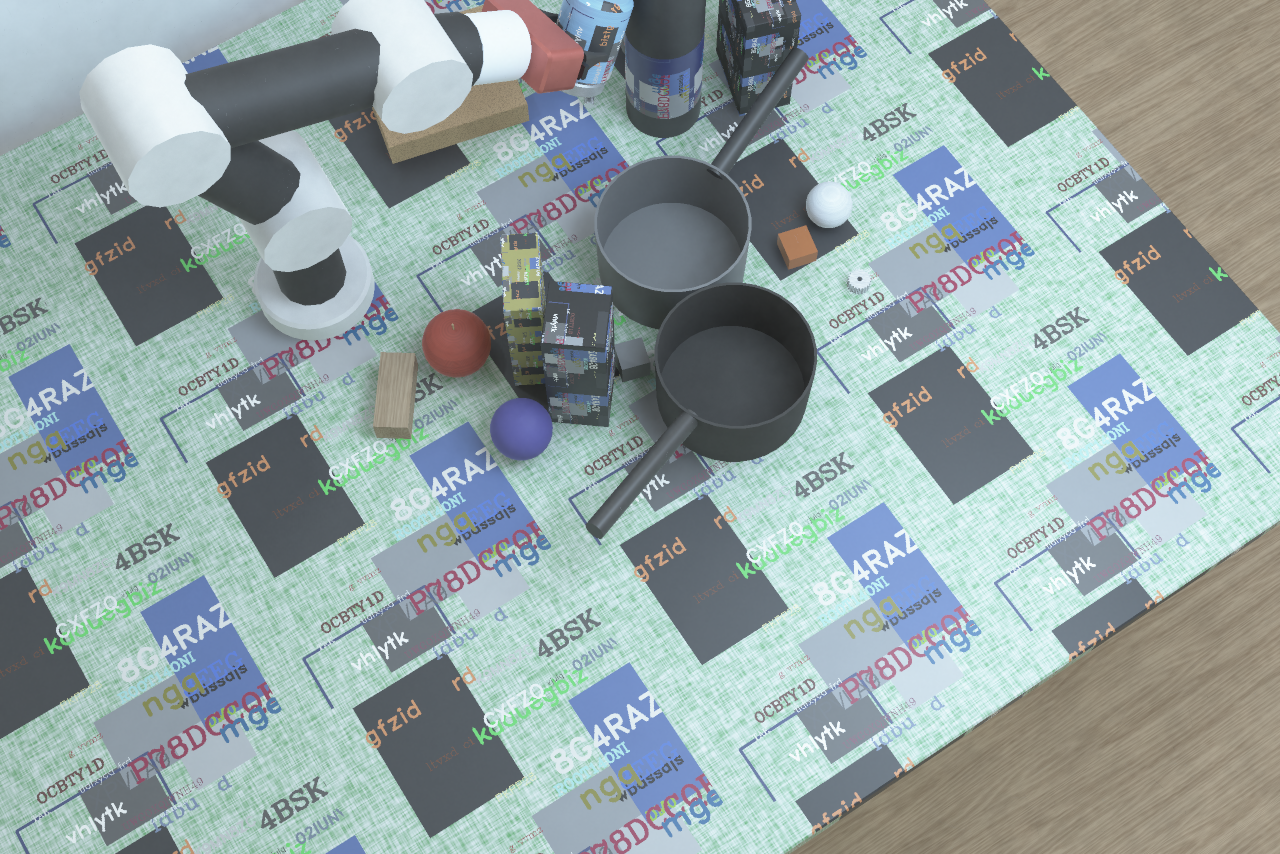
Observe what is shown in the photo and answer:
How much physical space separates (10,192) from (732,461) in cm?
89.0

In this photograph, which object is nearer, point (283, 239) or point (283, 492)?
point (283, 239)

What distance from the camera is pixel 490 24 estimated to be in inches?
69.17

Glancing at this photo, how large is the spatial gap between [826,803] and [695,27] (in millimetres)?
822

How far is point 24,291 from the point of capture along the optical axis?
2.003 m

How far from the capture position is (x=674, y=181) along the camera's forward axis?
2.002 metres

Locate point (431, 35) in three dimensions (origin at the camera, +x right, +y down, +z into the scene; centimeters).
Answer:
(-19.7, -36.9, 168.5)

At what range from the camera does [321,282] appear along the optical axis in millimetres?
1920

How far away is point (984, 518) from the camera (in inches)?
74.43

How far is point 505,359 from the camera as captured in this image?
1967mm

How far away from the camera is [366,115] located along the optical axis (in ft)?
6.876

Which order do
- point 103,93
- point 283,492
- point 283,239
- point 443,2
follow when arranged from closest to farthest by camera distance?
point 103,93 < point 283,239 < point 283,492 < point 443,2

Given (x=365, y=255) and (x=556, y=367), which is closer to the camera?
(x=556, y=367)

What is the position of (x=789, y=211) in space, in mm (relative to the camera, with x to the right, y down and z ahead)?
(171, -246, 2042)

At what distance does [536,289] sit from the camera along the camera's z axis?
1802 mm

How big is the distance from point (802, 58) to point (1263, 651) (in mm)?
1270

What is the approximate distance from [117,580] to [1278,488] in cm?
123.0
